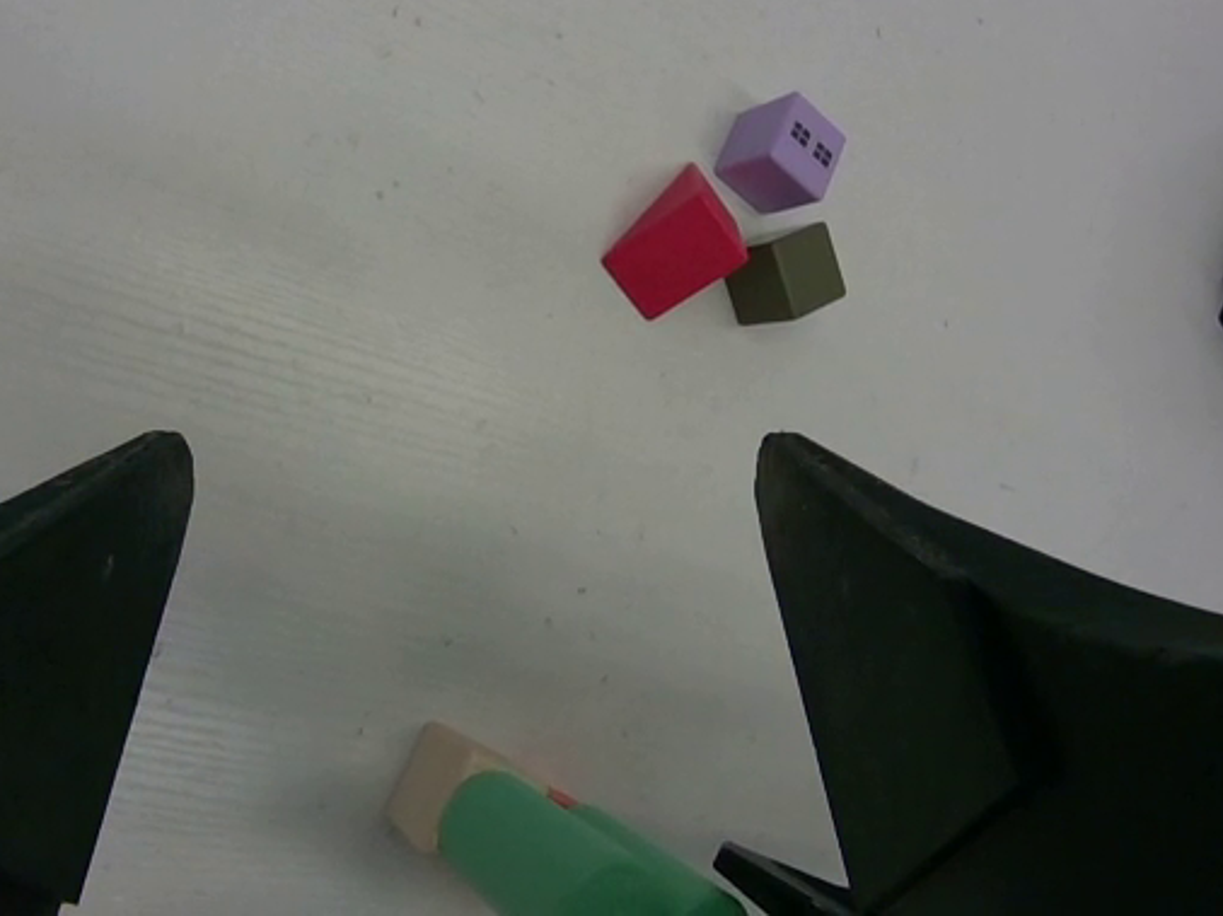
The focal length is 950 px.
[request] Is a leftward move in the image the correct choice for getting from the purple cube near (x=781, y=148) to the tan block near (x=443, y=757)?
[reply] Yes
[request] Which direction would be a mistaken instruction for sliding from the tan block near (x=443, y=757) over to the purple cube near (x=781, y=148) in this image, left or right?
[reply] Left
